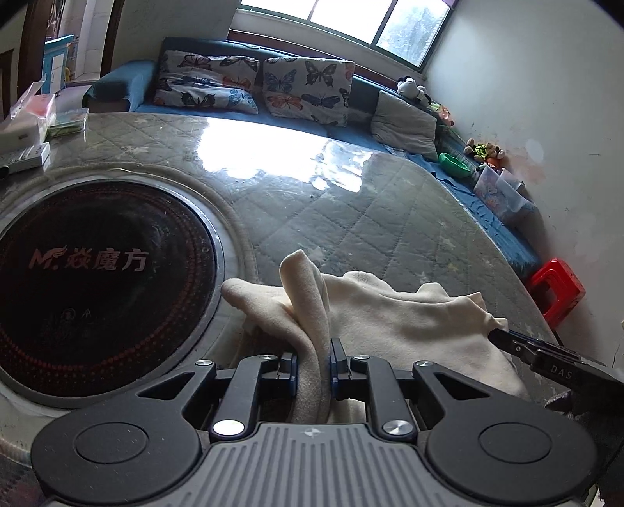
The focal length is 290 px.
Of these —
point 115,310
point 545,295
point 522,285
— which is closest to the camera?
point 115,310

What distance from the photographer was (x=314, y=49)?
187.4 centimetres

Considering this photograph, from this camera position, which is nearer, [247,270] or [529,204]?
[247,270]

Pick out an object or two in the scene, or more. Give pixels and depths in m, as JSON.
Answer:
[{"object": "worktop", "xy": [312, 195], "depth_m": 0.334}]

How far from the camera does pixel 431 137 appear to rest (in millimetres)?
1976

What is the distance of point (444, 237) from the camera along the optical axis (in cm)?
39.3

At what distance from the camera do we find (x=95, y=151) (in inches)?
9.97

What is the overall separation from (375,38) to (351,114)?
119.4 centimetres

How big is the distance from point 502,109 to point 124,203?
100.14 inches

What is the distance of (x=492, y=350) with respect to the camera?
21.3 cm

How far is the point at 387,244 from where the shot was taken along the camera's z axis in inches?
12.57

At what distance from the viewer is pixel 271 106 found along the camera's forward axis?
1.501 metres

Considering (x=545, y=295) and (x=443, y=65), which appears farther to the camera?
(x=443, y=65)

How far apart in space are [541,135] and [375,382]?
91.05 inches

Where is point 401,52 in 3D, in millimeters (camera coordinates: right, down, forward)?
(907, -2275, 2189)

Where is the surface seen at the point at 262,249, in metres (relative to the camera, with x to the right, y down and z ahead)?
(-0.043, -0.022, 0.243)

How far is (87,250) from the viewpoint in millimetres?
175

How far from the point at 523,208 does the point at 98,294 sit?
2.080 metres
